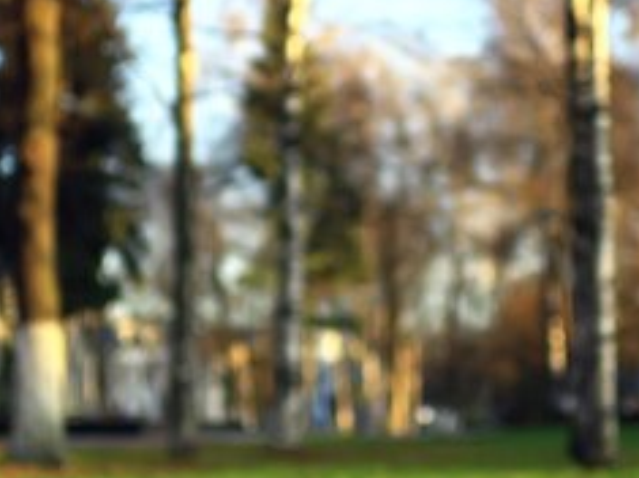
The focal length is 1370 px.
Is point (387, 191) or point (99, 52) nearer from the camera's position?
point (99, 52)

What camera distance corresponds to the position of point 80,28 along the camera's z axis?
69.6 ft

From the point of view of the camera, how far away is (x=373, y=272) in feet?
159

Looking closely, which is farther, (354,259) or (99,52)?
(354,259)

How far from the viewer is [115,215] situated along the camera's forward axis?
36.5 m

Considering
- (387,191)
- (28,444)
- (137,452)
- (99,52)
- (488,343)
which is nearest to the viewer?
(28,444)

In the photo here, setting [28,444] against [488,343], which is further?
[488,343]

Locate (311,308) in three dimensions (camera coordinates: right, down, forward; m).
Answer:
(-0.30, 2.57, 50.94)

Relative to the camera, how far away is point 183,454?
69.9 feet

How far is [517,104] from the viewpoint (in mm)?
39566

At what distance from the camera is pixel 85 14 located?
20.5 m

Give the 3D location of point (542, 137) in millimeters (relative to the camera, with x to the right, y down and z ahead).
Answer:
(6278, -2875, 38429)

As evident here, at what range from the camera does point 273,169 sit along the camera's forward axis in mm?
39190

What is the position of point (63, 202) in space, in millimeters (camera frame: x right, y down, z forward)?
(-6560, -947, 35101)

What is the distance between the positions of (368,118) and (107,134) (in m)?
7.36

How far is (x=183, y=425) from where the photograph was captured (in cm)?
2181

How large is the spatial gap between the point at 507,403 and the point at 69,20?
160ft

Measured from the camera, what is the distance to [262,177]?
39976mm

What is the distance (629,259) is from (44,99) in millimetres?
33543

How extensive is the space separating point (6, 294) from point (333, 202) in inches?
452

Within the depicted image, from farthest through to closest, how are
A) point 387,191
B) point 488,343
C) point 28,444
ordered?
point 488,343
point 387,191
point 28,444

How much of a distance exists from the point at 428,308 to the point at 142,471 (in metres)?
45.9

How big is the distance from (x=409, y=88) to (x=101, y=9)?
63.8ft
